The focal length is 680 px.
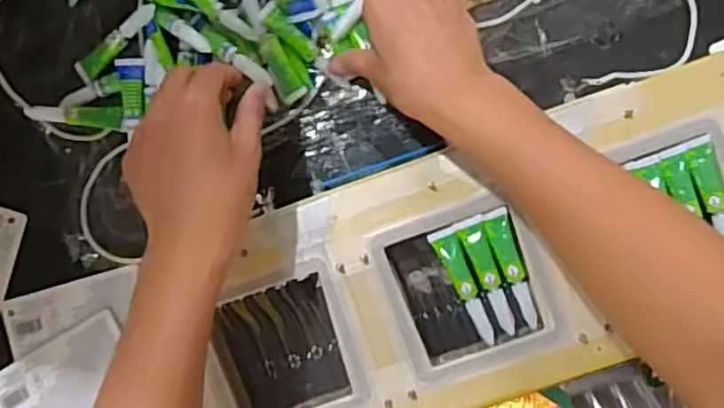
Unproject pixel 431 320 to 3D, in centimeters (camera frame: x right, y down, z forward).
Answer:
(4.8, 8.0, 47.1)

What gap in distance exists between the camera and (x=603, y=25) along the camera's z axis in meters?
0.484

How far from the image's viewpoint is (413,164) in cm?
46.1

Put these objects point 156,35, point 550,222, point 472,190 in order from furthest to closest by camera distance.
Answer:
point 156,35 > point 472,190 > point 550,222

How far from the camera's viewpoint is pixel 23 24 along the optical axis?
0.529 m

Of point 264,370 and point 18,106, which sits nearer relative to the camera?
point 264,370

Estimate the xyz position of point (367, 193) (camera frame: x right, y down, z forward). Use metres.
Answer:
(0.004, -0.007, 0.465)

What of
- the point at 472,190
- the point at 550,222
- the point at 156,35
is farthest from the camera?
the point at 156,35

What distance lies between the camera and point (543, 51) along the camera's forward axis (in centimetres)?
48.6

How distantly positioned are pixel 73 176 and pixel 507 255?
1.075 ft

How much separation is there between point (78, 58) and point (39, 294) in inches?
7.19

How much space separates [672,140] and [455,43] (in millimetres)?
164

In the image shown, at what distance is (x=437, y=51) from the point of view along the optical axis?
395mm

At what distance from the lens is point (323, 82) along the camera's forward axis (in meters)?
0.497

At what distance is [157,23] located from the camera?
19.68 inches

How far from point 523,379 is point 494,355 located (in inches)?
0.93

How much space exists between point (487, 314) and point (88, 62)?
347 millimetres

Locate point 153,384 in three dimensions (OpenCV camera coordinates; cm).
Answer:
(-10.7, 9.3, 35.2)

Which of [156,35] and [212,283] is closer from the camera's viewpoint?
[212,283]

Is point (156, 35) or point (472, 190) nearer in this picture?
point (472, 190)

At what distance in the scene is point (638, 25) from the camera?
482mm

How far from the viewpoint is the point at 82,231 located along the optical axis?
1.704 feet
